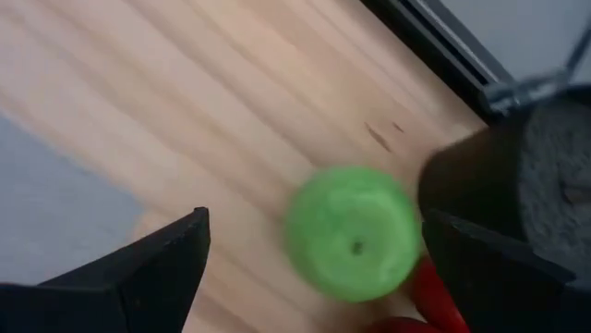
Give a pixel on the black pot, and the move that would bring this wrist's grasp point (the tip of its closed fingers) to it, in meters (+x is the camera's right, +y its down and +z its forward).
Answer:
(517, 166), offset (0.103, -0.020, 0.042)

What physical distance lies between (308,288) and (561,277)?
16.5 centimetres

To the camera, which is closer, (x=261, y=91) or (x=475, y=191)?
(x=475, y=191)

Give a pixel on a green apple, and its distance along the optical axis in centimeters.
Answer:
(351, 230), 15.0 centimeters

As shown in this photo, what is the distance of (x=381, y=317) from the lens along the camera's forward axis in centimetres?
21.6

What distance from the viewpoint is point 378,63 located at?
0.241m

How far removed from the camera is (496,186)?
16.3cm

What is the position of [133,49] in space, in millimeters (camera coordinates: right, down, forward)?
(-106, -79, 195)

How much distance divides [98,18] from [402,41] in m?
0.226

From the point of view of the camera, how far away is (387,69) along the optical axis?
242 mm

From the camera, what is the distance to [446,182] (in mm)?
205

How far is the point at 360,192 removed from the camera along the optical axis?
0.510ft

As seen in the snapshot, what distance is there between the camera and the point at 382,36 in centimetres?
24.6

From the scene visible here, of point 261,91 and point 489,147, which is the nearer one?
point 489,147

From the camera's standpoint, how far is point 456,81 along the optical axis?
0.254m

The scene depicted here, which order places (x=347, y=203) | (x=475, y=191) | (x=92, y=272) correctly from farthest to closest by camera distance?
(x=475, y=191) > (x=347, y=203) > (x=92, y=272)

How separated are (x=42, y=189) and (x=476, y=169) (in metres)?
0.259

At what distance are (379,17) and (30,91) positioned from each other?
0.252 m

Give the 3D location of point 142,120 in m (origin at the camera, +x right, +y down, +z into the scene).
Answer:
(-0.098, -0.031, 0.191)
